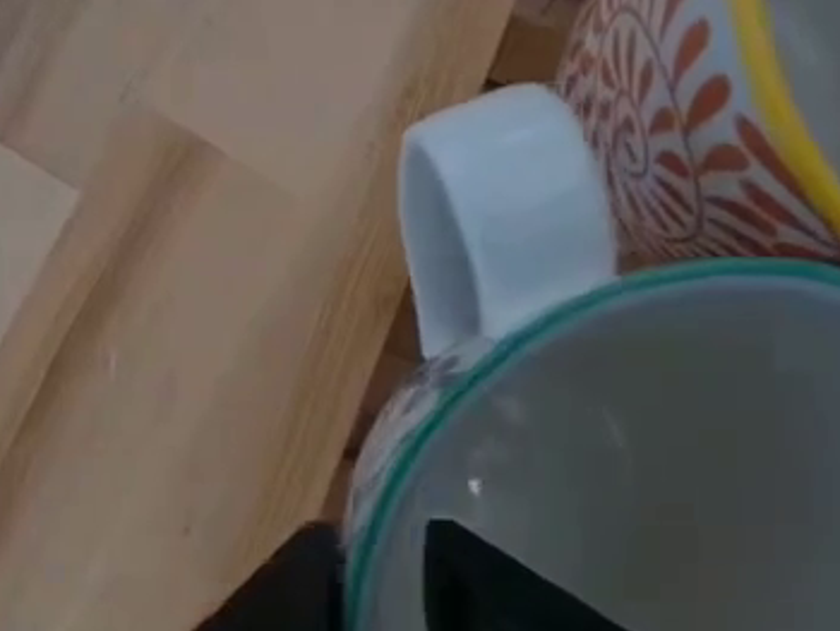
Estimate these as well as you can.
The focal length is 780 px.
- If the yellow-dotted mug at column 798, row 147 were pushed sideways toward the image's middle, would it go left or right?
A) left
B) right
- A
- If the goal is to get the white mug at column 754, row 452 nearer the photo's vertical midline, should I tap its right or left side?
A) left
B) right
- B
